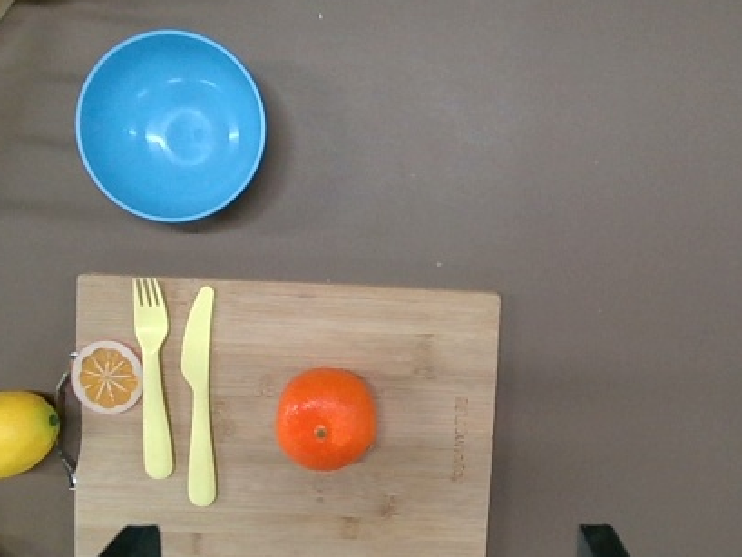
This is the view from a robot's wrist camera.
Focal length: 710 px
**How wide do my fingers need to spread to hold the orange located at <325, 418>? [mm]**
That'd be about 72 mm.

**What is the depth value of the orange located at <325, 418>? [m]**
About 0.50 m.

